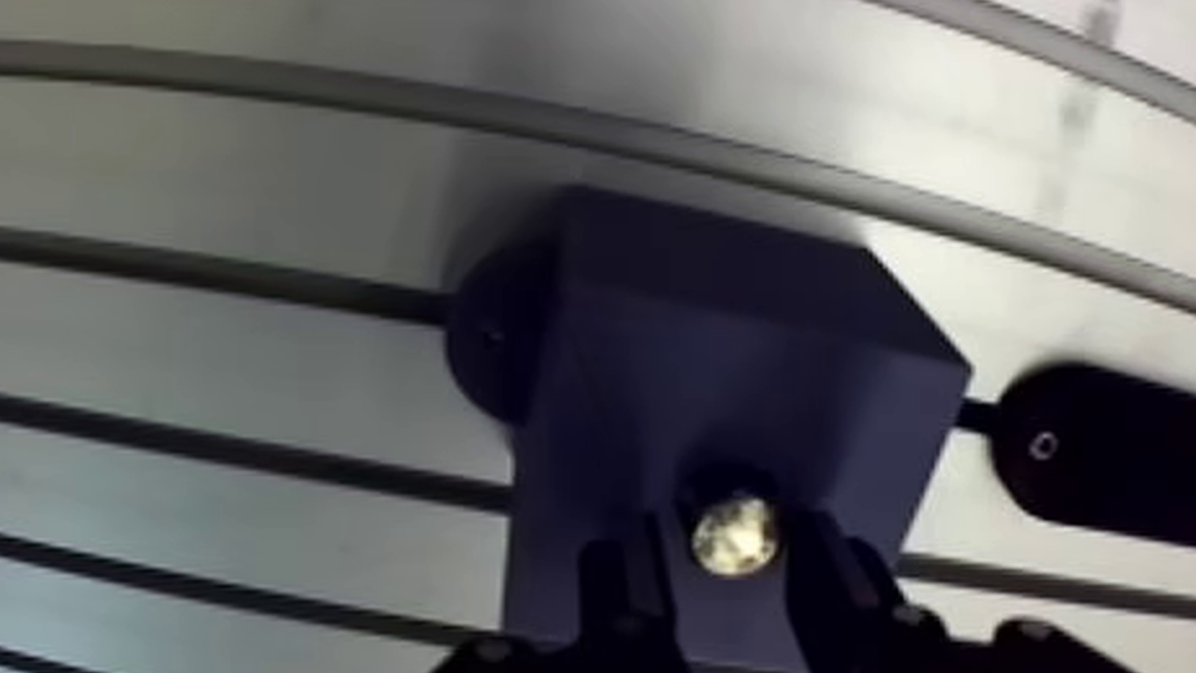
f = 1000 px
**Question:** Could you tell me the width of the small shiny bolt at (x=736, y=531), in mm? Number only.
**Answer:** 16

